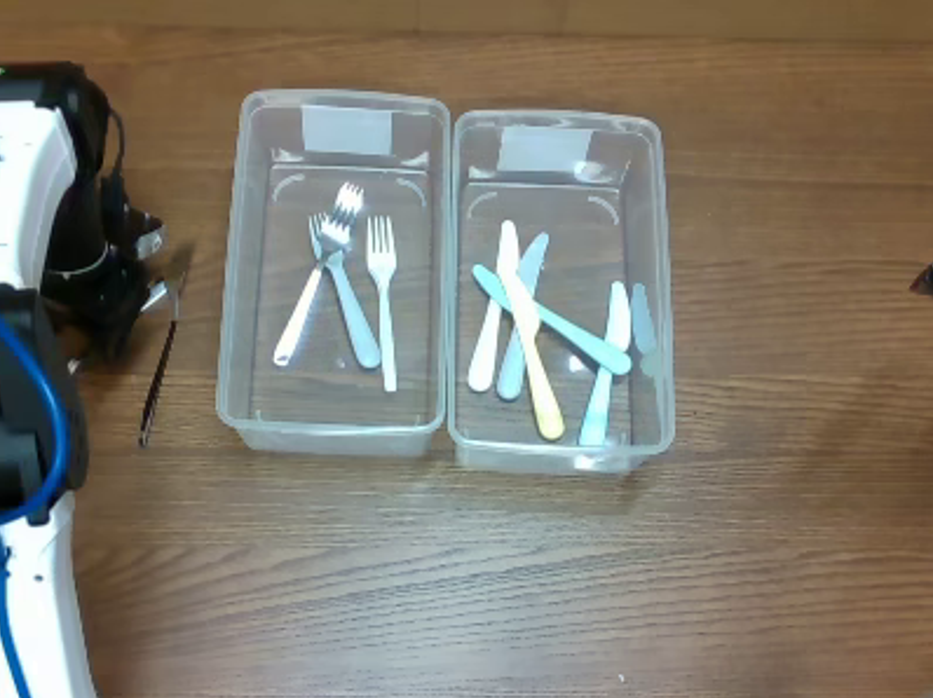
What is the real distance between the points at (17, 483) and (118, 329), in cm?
27.3
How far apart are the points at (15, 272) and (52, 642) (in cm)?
22.0
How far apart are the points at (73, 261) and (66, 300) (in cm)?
4.0
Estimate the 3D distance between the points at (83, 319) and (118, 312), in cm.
2.7
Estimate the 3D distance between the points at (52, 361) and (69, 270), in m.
0.249
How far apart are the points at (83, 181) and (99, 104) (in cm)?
9.7
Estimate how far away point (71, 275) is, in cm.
81.7
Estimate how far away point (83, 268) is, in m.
0.817
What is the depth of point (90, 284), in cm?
83.4
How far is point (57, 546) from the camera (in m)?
0.635
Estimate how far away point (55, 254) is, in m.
0.798
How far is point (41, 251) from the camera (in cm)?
64.7
